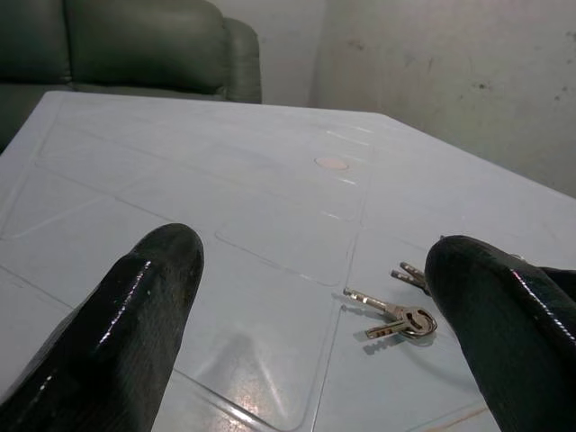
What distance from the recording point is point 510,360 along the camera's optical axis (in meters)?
0.070

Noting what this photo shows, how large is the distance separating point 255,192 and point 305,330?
20.1cm

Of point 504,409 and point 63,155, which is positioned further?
point 63,155

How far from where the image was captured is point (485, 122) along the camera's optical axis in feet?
3.385

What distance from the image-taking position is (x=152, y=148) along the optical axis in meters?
0.459

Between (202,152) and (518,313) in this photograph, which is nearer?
(518,313)

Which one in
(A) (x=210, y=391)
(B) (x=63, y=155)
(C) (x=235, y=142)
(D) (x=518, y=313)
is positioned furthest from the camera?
(C) (x=235, y=142)

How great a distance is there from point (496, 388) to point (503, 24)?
3.808ft

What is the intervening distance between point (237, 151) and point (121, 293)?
1.485ft

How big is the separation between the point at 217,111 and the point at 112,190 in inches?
16.16

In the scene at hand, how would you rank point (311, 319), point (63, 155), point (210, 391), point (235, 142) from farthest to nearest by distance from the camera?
point (235, 142), point (63, 155), point (311, 319), point (210, 391)

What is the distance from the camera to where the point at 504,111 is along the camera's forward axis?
98.1 cm

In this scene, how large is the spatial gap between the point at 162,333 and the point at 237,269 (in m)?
0.183

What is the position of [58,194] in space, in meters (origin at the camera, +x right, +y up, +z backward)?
(-0.203, 0.015, -0.315)

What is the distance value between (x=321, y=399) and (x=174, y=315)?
0.393 ft

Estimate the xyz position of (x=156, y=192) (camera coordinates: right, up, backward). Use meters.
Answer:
(-0.131, 0.019, -0.350)

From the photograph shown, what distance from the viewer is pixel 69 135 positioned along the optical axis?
458 mm

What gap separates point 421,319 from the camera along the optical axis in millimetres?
233

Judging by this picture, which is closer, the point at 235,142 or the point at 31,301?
the point at 31,301

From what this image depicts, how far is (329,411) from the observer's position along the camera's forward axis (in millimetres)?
168

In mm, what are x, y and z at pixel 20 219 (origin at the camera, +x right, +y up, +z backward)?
(-203, -5, -272)

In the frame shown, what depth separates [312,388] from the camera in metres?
0.178

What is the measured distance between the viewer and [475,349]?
8.2 cm
